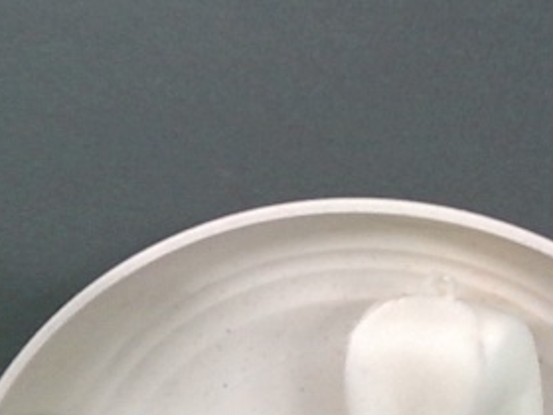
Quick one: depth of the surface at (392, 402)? About 16.5 centimeters.
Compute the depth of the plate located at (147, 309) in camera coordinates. About 18.7 centimeters.
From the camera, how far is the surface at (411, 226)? About 16.9 centimeters.
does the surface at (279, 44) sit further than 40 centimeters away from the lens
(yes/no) No.
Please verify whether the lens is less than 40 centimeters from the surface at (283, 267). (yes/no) Yes.
